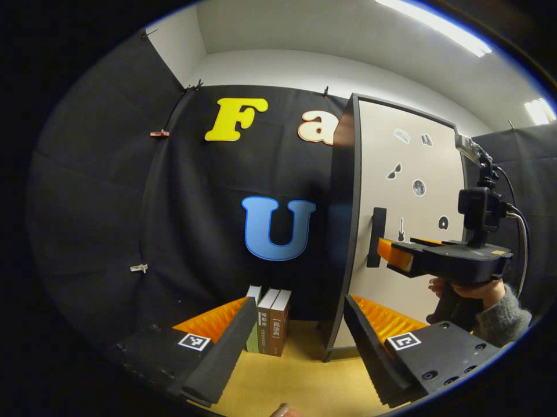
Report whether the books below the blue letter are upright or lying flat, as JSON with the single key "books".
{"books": "upright"}
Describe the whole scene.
A wide fisheye view shows a workspace with black fabric hung on the walls, large colourful letters on the fabric and a few books standing below them. On the right is a dark-framed cabinet with a pale door covered in stickers, and a person's hand holds a gripper device beside it. The camera's own gripper, with orange fingertips, reaches in from the bottom.
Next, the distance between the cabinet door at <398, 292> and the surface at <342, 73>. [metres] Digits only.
1.458
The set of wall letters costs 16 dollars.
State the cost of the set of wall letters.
The set of wall letters costs 16 dollars.
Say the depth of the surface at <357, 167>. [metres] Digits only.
0.389
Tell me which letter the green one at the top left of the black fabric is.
It's an F, but it's yellow.
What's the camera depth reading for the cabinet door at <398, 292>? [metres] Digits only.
0.356
